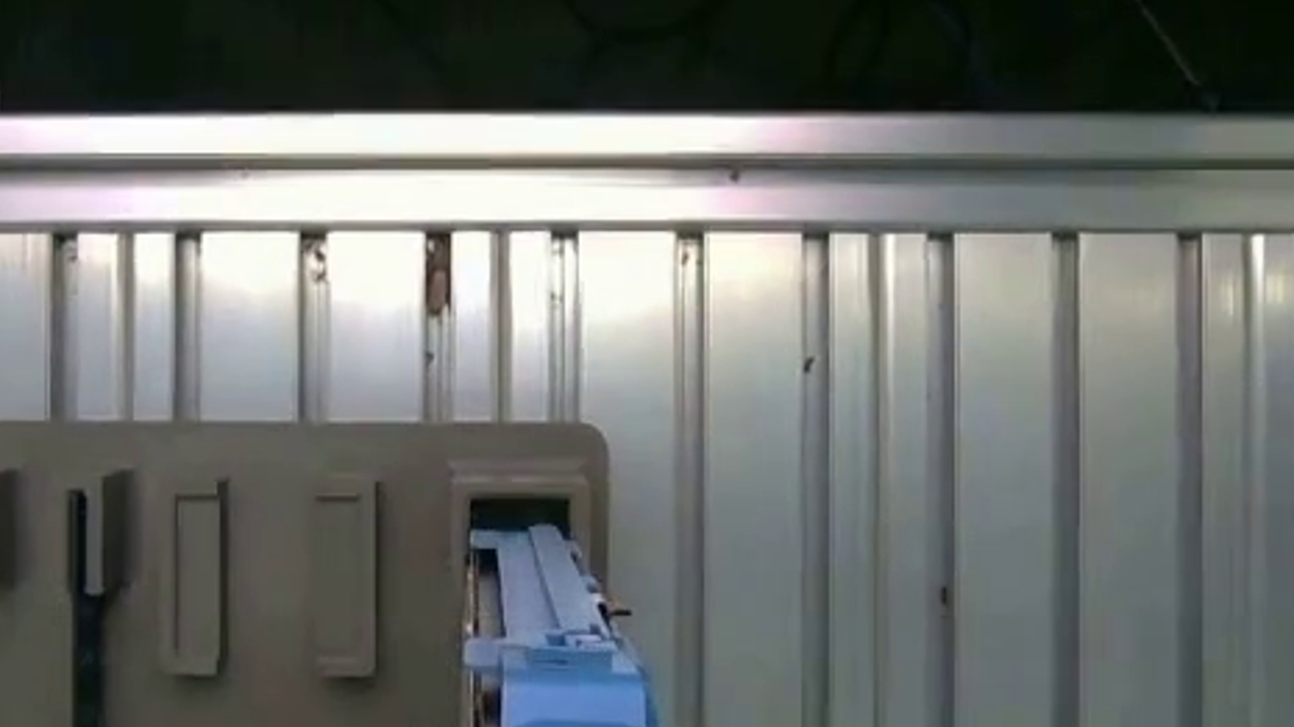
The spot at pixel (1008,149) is 0 mm above the table.
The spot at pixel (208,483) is 18 mm above the table.
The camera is 348 mm above the table.
